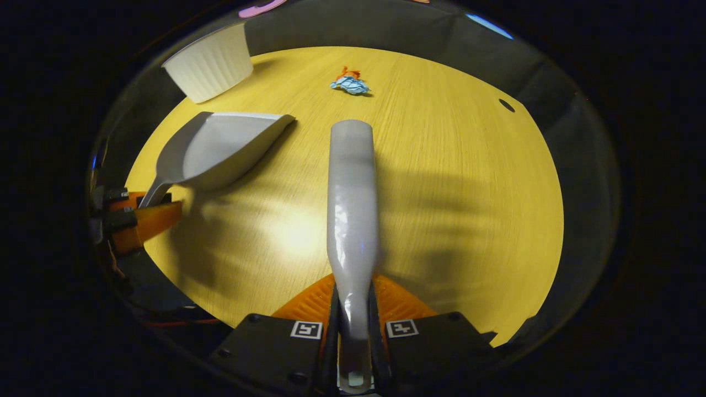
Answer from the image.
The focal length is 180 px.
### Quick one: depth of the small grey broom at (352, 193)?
Around 0.119 metres

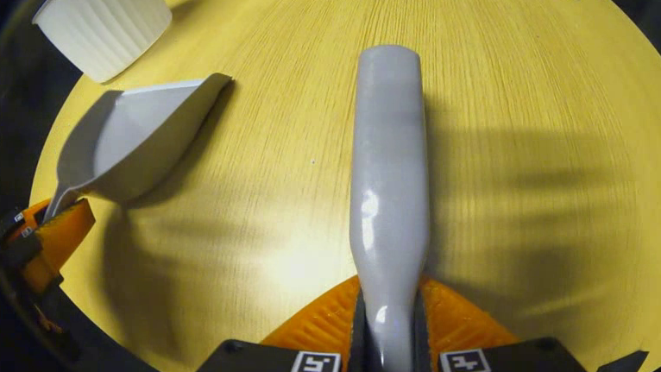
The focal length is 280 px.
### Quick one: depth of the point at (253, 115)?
Around 0.226 metres

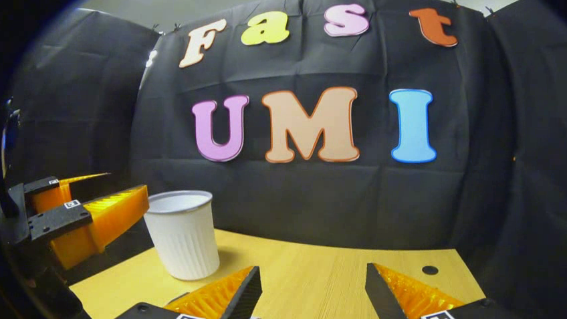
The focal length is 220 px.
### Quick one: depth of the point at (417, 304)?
Around 0.065 metres

